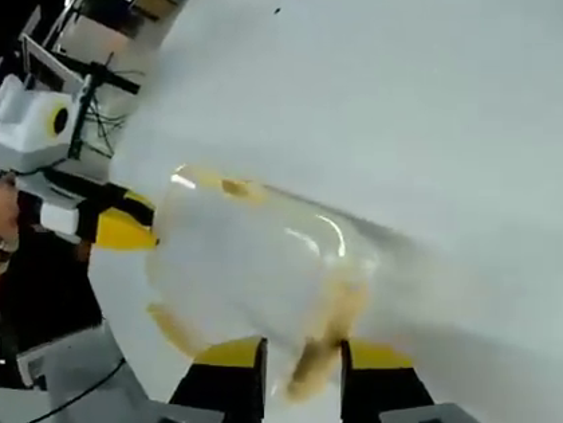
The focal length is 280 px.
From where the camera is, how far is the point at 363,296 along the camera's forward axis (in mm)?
179

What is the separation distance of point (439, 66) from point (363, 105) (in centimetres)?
7.1

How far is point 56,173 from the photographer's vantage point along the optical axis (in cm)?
18.6

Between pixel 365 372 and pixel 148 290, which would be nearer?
pixel 365 372

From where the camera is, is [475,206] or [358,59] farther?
[358,59]

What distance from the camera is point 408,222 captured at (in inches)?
6.73

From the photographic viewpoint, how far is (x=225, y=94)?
1.121 ft

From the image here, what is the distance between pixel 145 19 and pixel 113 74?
18.047 ft

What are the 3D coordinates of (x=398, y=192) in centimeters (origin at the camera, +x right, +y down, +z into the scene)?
(7.9, -1.3, 17.9)

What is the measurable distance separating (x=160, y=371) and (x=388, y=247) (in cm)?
34.1

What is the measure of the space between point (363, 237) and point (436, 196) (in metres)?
0.057

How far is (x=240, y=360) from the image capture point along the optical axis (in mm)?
87

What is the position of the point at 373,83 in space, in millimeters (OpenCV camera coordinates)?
(74, -105, 208)

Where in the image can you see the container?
(245, 265)

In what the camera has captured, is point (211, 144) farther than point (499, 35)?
Yes

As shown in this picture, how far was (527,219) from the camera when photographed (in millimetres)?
120

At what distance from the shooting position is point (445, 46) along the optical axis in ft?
0.557

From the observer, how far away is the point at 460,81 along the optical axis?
16.0 cm
